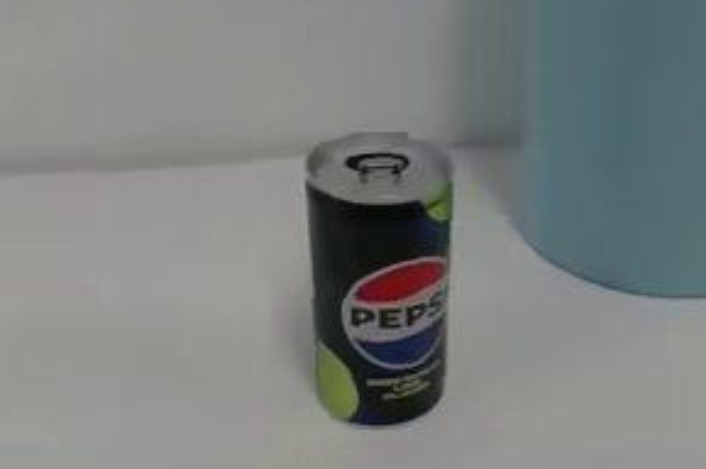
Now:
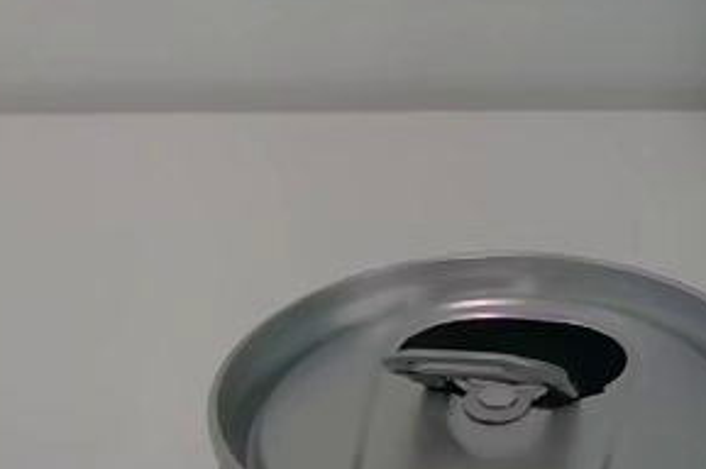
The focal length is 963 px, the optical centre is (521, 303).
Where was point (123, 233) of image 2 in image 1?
[127, 223]
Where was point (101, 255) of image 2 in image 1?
[119, 233]
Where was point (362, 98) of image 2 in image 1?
[248, 151]
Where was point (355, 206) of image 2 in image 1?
[259, 202]
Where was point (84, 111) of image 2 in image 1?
[73, 168]
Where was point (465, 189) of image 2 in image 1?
hidden
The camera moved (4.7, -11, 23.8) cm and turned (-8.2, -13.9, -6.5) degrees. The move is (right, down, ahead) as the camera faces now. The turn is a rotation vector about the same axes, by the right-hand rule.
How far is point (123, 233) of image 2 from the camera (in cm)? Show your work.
Same point in image 1: (127, 223)
Lens distortion: small
With the camera's turn undone = (127, 223) rotated by (8.2, 13.9, 6.5) degrees = (392, 61)
Shift in x = 392 − 123 = 269 px
Pixels from centre = 392 − 521 = -129 px
Depth = (focal length × move right − pixels from centre × move ahead) / shift = (963 × 4.7 − (-129) × 23.8) / 269 = (4526.1 − (-3070.2)) / 269 = 7596.3 / 269 = 28.2 cm
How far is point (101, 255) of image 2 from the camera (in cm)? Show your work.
Same point in image 1: (119, 233)
Lens distortion: small
With the camera's turn undone = (119, 233) rotated by (8.2, 13.9, 6.5) degrees = (384, 70)
Shift in x = 384 − 101 = 283 px
Pixels from centre = 384 − 521 = -137 px
Depth = (focal length × move right − pixels from centre × move ahead) / shift = (963 × 4.7 − (-137) × 23.8) / 283 = (4526.1 − (-3260.6)) / 283 = 7786.7 / 283 = 27.5 cm
